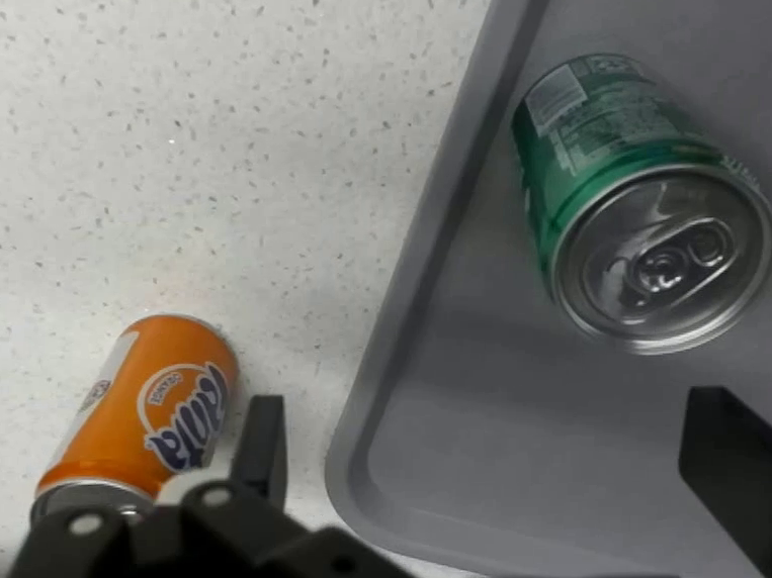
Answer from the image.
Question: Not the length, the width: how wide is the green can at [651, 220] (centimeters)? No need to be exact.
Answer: 5

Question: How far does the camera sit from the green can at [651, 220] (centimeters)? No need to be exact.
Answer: 18

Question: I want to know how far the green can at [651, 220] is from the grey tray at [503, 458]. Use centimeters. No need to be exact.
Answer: 21

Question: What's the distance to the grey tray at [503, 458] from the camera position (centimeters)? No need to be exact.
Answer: 37

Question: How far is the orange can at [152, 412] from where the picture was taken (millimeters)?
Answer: 277

